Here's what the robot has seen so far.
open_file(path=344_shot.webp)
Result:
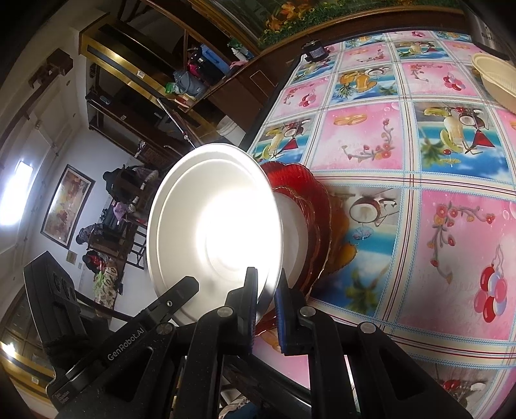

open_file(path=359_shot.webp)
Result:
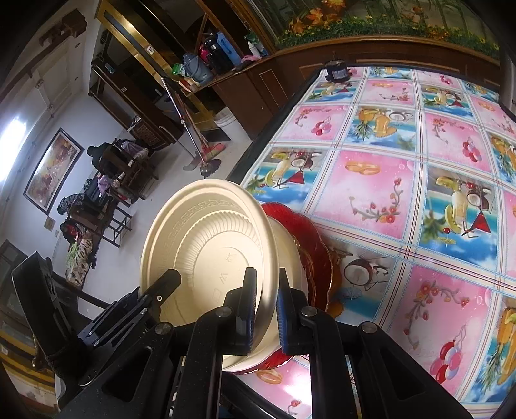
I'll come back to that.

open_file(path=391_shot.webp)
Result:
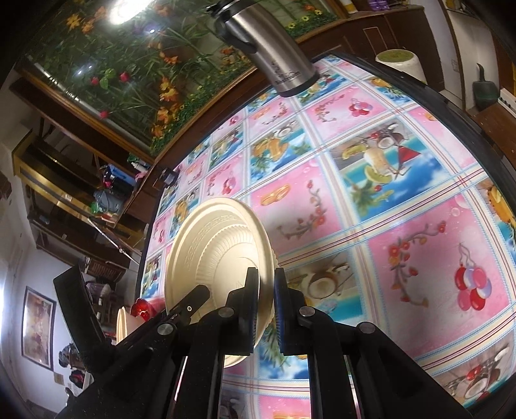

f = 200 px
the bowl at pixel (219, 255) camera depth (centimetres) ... 19.6
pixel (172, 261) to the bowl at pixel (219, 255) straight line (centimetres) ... 4.9
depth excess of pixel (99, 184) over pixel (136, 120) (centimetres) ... 52.9
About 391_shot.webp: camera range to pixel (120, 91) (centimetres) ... 90.5
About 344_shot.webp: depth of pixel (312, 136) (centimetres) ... 27.8
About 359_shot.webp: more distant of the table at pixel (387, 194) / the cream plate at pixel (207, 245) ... table
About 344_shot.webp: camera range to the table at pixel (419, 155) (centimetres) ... 15.6
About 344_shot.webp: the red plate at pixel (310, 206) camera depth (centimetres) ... 17.9
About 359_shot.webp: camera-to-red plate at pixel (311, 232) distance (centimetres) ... 19.9
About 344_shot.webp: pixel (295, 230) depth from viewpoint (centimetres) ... 15.2
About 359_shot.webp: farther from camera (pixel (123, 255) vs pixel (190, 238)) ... pixel (123, 255)
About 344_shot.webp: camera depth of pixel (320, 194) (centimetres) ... 17.1
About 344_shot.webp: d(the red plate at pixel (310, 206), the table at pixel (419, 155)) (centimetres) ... 14.1
